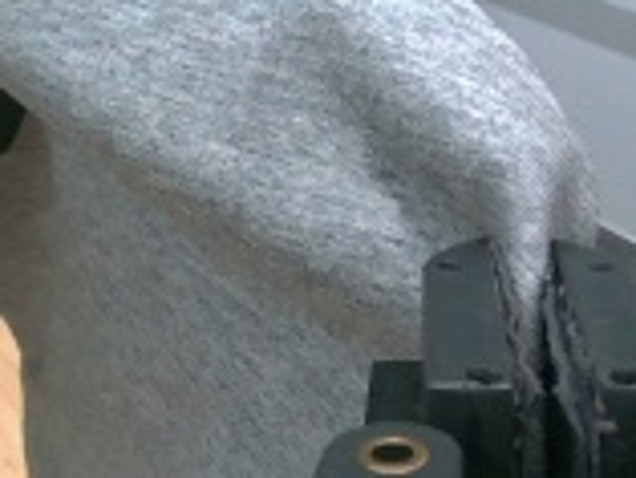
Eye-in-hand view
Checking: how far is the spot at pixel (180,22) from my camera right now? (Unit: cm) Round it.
13cm, roughly.
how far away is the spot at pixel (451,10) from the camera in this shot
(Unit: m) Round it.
Roughly 0.13m.
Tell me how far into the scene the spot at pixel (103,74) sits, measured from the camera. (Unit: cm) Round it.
It's 14cm away.
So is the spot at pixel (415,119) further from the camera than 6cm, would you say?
Yes
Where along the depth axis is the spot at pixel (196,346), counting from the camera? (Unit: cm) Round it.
17cm, roughly.
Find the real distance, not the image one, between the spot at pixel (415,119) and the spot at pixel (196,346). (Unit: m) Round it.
About 0.07m apart.
